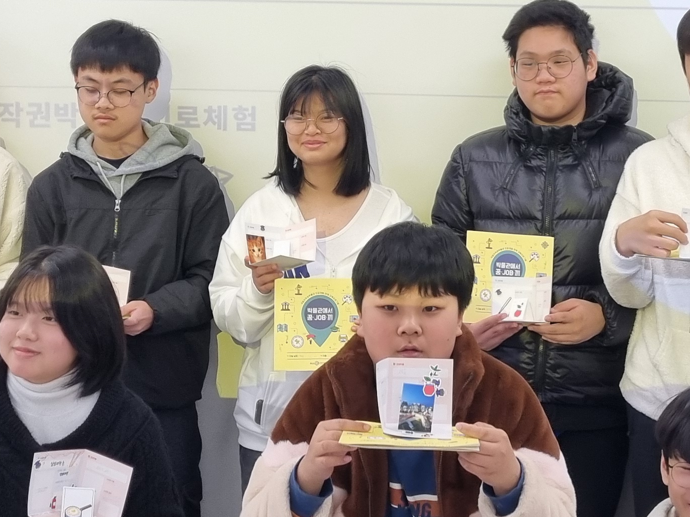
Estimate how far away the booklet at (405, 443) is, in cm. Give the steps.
Edge pixels: (341, 434), (479, 441)
Real span ~ 21.7 cm
Apparent span = sqrt((479 - 341)**2 + (441 - 434)**2) = 138 px
Focal length ~ 1520 px
Distance from the camera = focal length * real span / apparent span = 1520 * 21.7 / 138 = 239.0 cm
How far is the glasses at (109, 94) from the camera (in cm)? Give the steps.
Edge pixels: (76, 90), (144, 90)
Real span ~ 14.5 cm
Apparent span = 144 - 76 = 68 px
Distance from the camera = focal length * real span / apparent span = 1520 * 14.5 / 68 = 324.1 cm
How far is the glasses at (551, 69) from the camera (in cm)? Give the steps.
Edge pixels: (515, 63), (581, 59)
Real span ~ 14.0 cm
Apparent span = sqrt((581 - 515)**2 + (63 - 59)**2) = 66 px
Distance from the camera = focal length * real span / apparent span = 1520 * 14.0 / 66 = 322.4 cm
